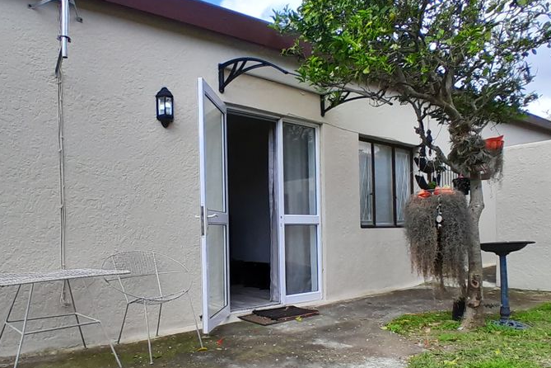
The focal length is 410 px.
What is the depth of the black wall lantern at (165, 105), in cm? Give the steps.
Edge pixels: (164, 86), (164, 127)
Actual size ≈ 37.9 cm
Size in the image = 127 - 86 = 41 px
Distance from the camera = focal length × actual size / size in the image = 410 × 37.9 / 41 = 379.0 cm
